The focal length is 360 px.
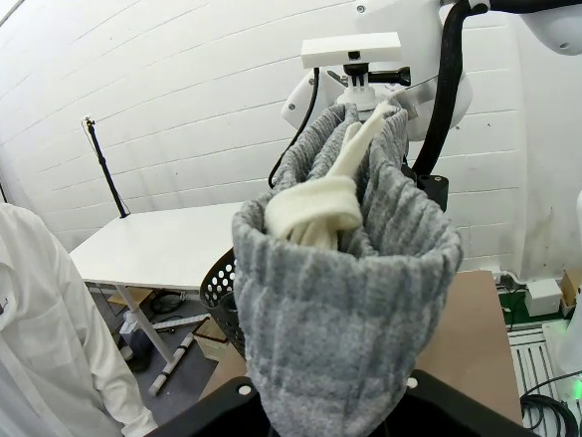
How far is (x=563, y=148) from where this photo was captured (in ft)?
4.338

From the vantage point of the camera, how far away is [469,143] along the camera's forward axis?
5.107 feet

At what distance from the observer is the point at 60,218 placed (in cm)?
256.6

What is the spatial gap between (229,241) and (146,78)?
123.0 centimetres

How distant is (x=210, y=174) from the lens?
6.548 ft

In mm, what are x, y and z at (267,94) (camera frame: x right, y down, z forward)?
(-119, -622, 1725)

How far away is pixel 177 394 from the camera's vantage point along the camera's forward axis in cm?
167.4

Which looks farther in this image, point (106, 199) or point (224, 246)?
point (106, 199)

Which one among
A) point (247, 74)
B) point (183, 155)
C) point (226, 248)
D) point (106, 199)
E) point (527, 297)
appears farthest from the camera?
point (106, 199)

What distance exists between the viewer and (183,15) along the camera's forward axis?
1.636m

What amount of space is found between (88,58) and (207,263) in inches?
66.62

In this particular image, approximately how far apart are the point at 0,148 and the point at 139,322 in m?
2.259

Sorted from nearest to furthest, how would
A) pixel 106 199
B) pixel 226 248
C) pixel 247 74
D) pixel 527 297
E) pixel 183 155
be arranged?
pixel 226 248 < pixel 527 297 < pixel 247 74 < pixel 183 155 < pixel 106 199

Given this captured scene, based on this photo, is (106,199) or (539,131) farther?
(106,199)

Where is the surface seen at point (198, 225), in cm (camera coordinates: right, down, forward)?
(-37.6, 2.8, 143.0)

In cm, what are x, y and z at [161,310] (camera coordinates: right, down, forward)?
(-88.5, 62.7, 230.0)

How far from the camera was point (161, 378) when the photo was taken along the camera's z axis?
172.9 cm

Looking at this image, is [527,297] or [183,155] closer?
[527,297]

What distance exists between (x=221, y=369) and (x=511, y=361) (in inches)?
22.66

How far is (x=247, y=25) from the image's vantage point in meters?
1.600

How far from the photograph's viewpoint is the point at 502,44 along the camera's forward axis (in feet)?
4.205

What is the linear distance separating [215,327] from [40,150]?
6.443ft

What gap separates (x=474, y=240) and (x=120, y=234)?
1.798 meters
